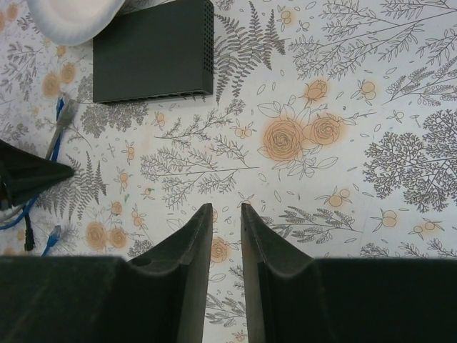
Q1. Distance from the jaw tips to the white bowl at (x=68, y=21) along the approach axis?
A) 29.8 centimeters
B) 16.3 centimeters
C) 54.6 centimeters
A1. A

Q2. is the white bowl left of the jaws
A) No
B) Yes
A2. B

